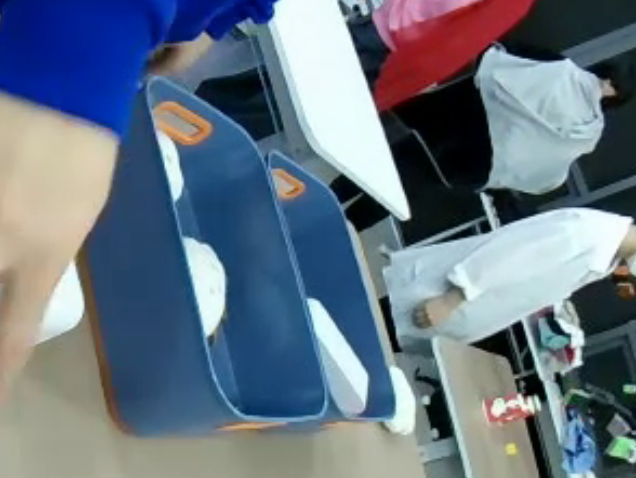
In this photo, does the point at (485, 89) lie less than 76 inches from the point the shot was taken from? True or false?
false
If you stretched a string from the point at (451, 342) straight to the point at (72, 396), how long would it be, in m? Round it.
1.85 metres or so.
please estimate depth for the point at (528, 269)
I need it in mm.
Somewhere near 2190 millimetres.
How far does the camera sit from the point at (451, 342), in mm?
2267 millimetres.
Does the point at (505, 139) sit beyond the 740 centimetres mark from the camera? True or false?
false
